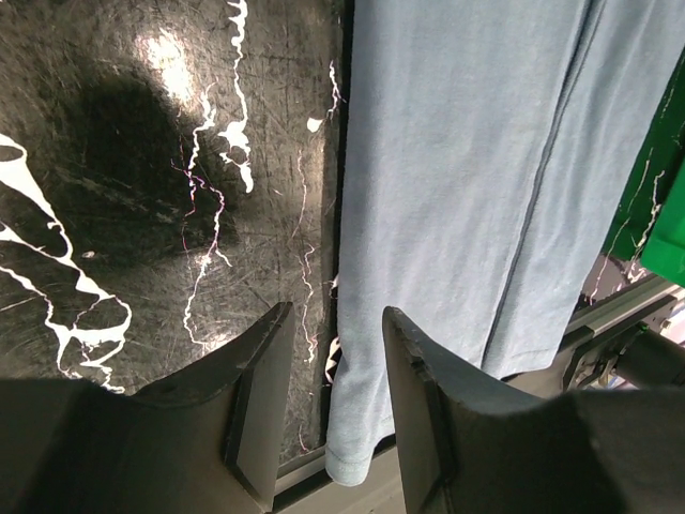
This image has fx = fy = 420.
Where along the depth axis is the point at 644,478, counting from the camera? Reply in plain English. Seen from the camera, the point at 644,478 lies at a depth of 30 millimetres.
depth from camera for the point at 140,373
Reply in plain English. The point at 140,373 is at a depth of 170 millimetres.
Could you figure out which of the point at 19,199 and the point at 612,458 is farther away? Reply in plain English. Seen from the camera, of the point at 19,199 and the point at 612,458 the further one is the point at 19,199.
Between the point at 122,93 and the point at 316,360, how much farther out is the latter? Reply in plain English. Behind the point at 122,93, at a greater camera distance, sits the point at 316,360, by 99 millimetres.
